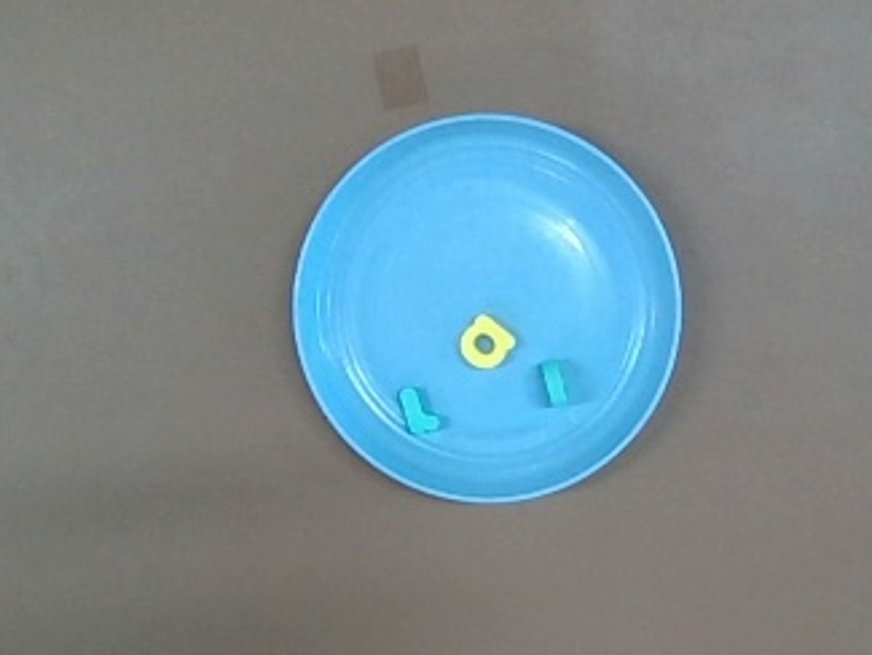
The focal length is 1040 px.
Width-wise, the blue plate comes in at 19.7cm.
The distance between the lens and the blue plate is 53.9cm.
